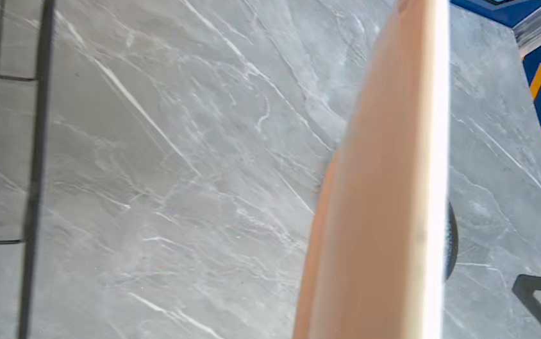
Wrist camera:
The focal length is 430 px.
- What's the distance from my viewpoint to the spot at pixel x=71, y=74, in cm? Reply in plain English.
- Roughly 38.9 centimeters from the viewpoint.
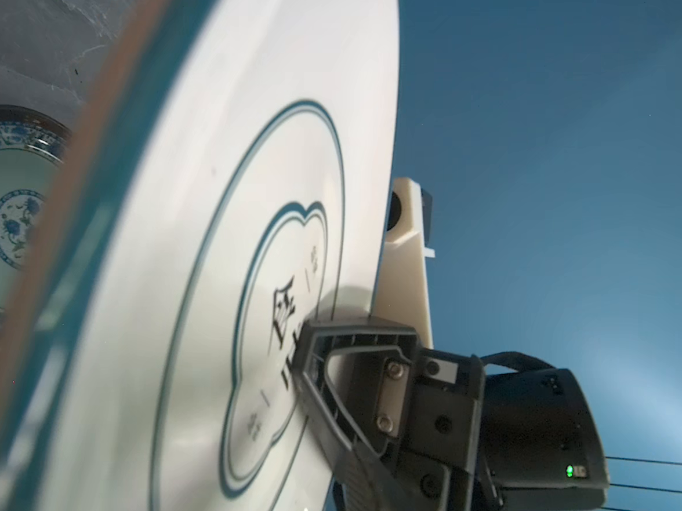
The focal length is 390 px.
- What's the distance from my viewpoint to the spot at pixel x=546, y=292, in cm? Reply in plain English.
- Roughly 64.5 centimeters from the viewpoint.
